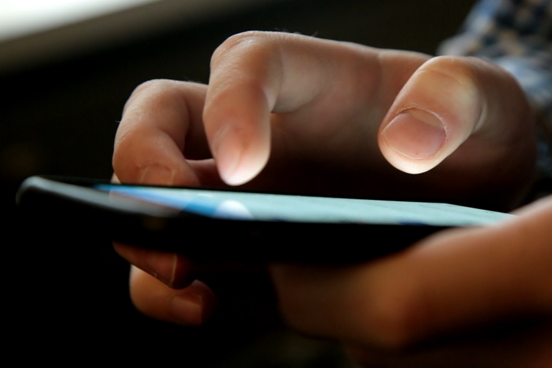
How far does the smartphone at (242, 220) lie from the point of view of this shot? Answer in cm. Roughly is fine. Digits only.
20
